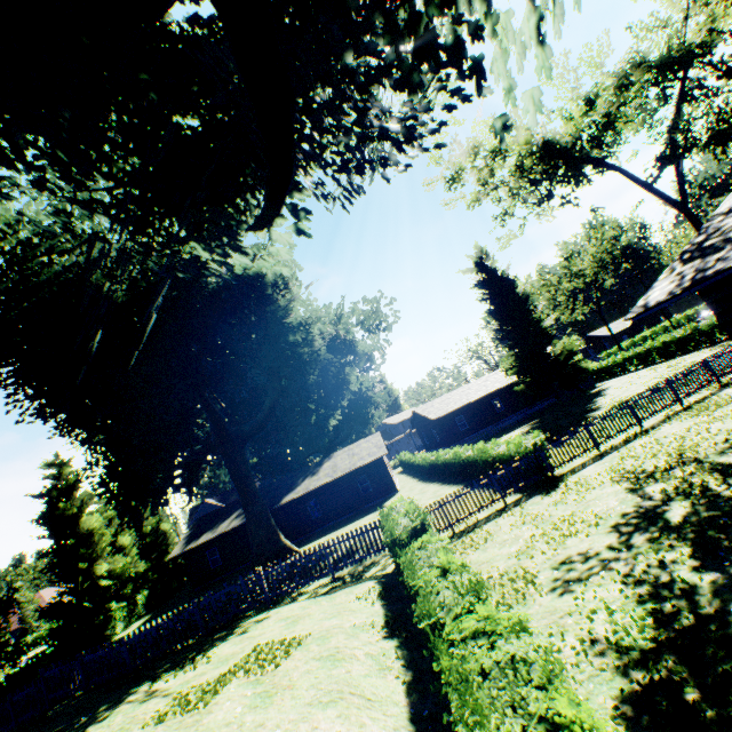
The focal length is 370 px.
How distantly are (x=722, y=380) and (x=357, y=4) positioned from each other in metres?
23.0

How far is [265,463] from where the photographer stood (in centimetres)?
5500

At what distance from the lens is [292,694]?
6.36m

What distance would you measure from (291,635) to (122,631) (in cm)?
3059

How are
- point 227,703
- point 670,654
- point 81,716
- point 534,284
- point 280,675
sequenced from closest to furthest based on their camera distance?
point 670,654 < point 227,703 < point 280,675 < point 81,716 < point 534,284

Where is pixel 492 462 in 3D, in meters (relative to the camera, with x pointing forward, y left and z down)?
(20.19, -6.97, 5.33)

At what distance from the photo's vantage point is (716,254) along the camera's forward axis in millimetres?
6684

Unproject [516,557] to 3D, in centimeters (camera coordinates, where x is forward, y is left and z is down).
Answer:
(1013, -416, 530)

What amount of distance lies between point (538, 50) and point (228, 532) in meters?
37.4

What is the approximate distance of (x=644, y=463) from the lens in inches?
488

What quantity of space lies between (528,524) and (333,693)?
825 cm

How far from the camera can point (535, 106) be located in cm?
614

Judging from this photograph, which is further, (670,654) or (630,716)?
(670,654)

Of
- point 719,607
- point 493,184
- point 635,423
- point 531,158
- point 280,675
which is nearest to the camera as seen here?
point 719,607

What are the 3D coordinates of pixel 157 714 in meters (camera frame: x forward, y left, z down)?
(7.03, 4.01, 6.69)

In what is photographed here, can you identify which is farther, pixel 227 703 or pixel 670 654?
pixel 227 703

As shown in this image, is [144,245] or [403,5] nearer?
[403,5]

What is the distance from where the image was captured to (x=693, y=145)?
1700 centimetres

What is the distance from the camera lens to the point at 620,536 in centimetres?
868

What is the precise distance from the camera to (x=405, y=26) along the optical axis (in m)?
4.03

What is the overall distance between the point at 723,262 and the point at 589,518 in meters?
7.38

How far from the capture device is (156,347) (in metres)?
21.3

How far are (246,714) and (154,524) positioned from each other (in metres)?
46.8
